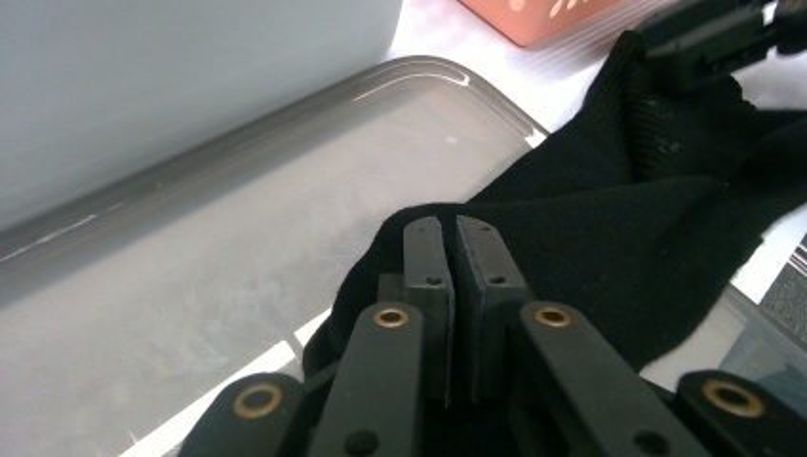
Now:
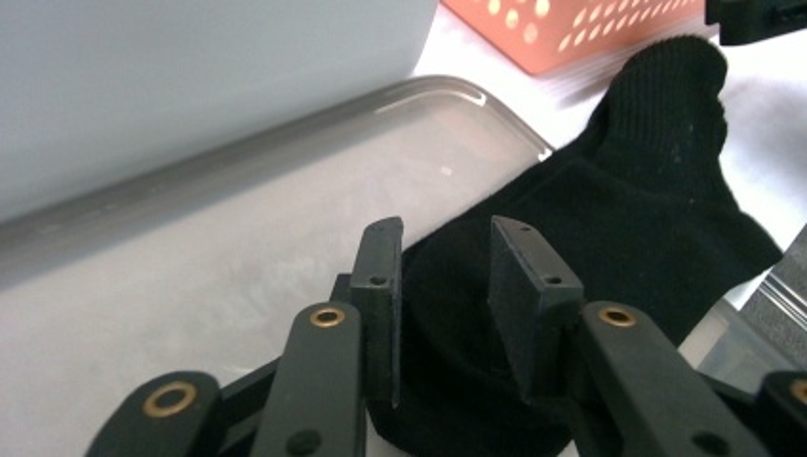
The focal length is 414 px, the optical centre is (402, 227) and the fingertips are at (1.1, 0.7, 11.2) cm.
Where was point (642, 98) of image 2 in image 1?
[635, 77]
